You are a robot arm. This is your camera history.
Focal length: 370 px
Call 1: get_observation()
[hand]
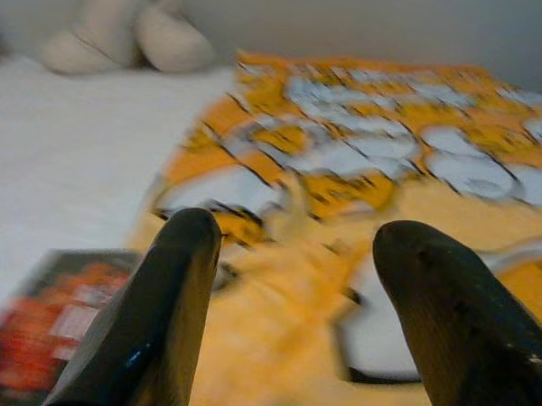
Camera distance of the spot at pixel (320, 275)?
0.263 metres from the camera.
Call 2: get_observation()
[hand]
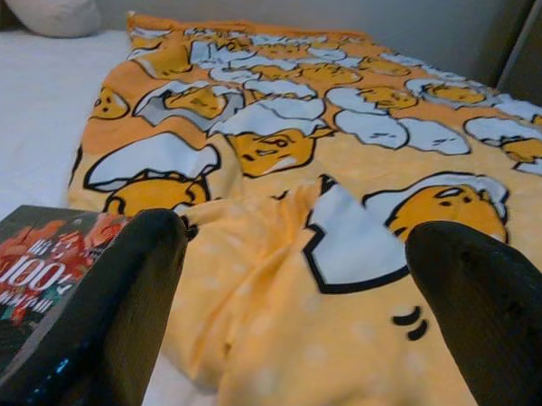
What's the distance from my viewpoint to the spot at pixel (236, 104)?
I'd say 0.590 metres.
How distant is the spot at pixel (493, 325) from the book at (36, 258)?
Close to 0.286 metres.
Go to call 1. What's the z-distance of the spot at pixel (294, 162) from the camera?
Its depth is about 0.505 metres.
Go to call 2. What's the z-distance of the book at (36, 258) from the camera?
I'd estimate 0.264 metres.
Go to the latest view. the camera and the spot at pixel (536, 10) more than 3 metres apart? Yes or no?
no
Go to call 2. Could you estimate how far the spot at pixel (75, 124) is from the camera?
The camera is 0.503 metres from the spot at pixel (75, 124).
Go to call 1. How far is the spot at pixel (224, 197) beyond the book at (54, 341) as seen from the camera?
Around 0.170 metres, I think.
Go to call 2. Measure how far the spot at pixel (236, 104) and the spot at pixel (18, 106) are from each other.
It comes to 0.324 metres.
